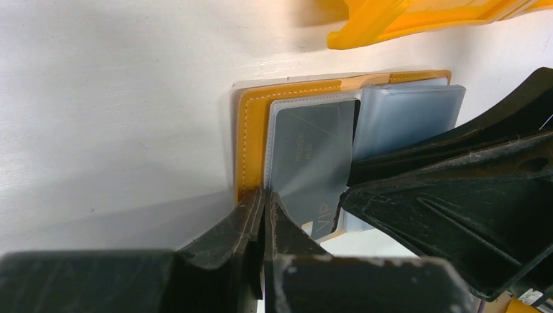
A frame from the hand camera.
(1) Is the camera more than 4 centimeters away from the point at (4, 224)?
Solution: Yes.
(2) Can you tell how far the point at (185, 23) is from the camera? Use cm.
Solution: Approximately 10.8 centimeters.
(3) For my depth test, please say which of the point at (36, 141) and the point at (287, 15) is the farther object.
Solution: The point at (287, 15).
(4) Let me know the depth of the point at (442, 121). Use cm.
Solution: Approximately 19.3 centimeters.
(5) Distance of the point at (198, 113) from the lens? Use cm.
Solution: Approximately 12.2 centimeters.
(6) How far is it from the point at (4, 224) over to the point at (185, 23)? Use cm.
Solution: Approximately 8.8 centimeters.
